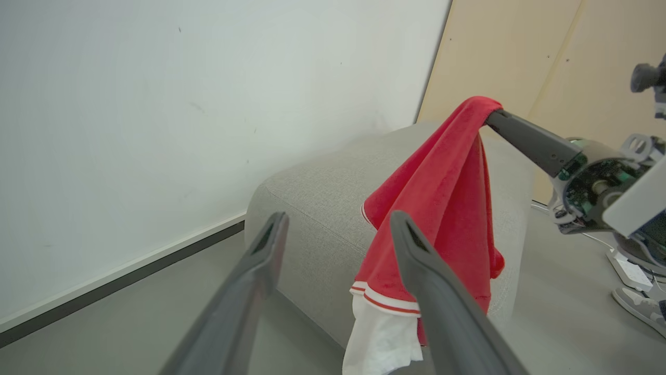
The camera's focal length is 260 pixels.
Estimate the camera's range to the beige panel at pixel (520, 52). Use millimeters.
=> ~1097 mm
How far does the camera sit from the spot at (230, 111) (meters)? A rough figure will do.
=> ~0.68 m
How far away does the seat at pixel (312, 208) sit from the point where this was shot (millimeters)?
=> ~504 mm
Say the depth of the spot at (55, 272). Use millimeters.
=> ~505 mm
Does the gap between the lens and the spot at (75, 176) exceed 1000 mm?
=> no
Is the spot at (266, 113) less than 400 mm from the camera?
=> no
